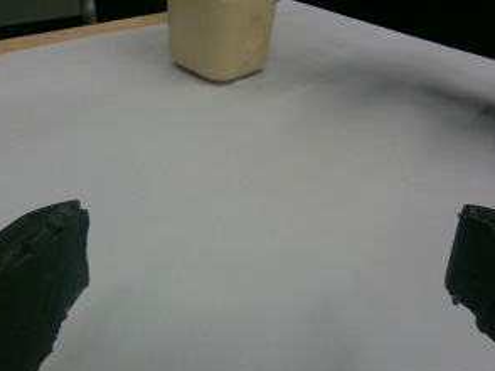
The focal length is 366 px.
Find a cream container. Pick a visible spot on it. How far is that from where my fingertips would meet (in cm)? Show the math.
Where the fingertips would meet: pixel (265, 223), depth ≈ 11.2 cm
Cream container: pixel (221, 39), depth ≈ 32.1 cm
Forward = object depth − fingertip depth = 32.1 − 11.2 = 20.9 cm
Right of the fingertips ≈ -1.9 cm
Down from the fingertips ≈ -15.0 cm
Total distance = √(forward² + right² + down²) = √(20.9² + (-1.9)² + (-15.0)²) = 25.8 cm
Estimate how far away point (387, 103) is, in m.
0.361
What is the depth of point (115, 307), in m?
0.166
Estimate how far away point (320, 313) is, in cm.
17.5
